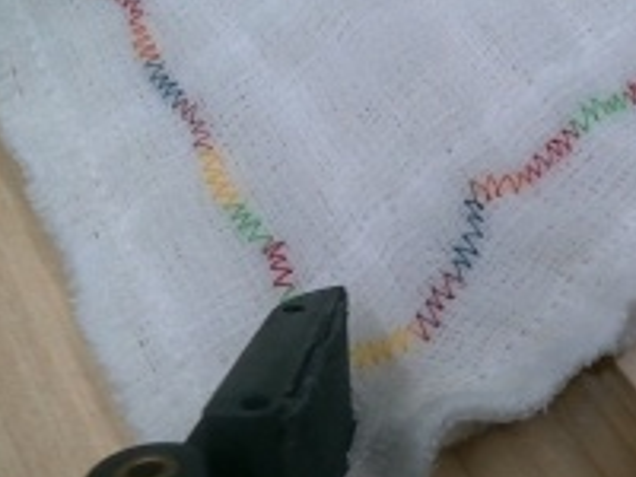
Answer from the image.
**camera to the spot at pixel (294, 205) distance pls**
approx. 4.4 inches

**camera to the spot at pixel (322, 414) distance pls**
approx. 3.0 inches

**camera to the spot at pixel (437, 421) distance pls**
approx. 3.8 inches

**camera to the spot at pixel (542, 208) distance pls**
approx. 4.4 inches

**camera to the spot at pixel (504, 112) distance pls**
approx. 5.1 inches

